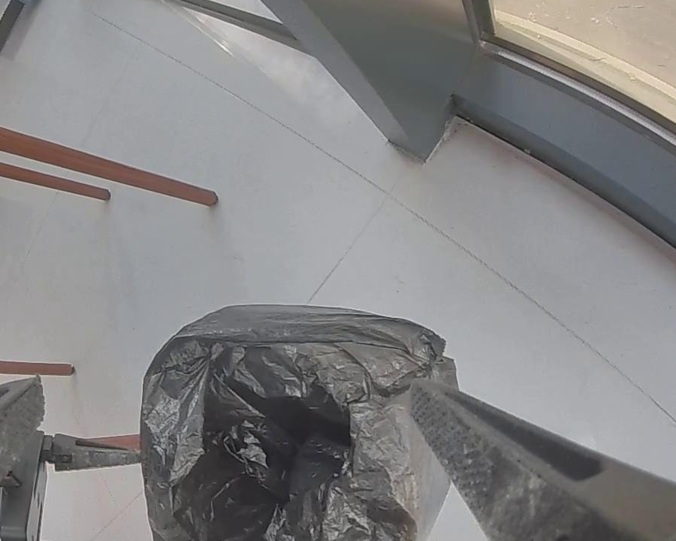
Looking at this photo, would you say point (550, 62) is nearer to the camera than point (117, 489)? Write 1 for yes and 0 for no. 1
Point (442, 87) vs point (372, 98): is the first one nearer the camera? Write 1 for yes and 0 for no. 0
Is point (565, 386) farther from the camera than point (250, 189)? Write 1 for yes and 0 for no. 0
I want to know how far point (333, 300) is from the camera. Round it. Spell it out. Twenty inches.
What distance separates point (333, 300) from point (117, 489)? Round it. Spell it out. Twenty-three inches.
